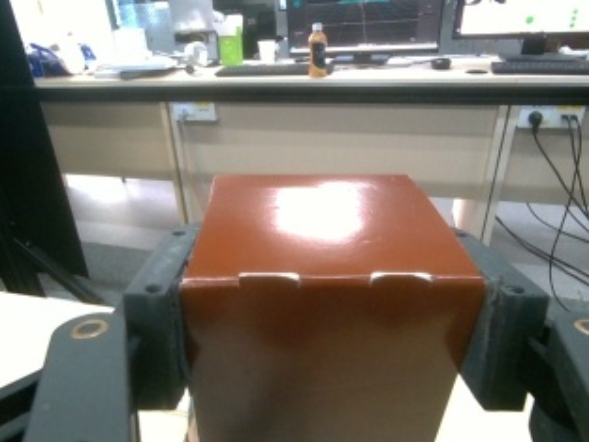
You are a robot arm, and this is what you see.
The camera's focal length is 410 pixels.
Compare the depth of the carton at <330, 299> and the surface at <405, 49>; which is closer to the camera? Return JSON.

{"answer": "carton at <330, 299>"}

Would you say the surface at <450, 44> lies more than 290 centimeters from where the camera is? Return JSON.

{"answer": false}

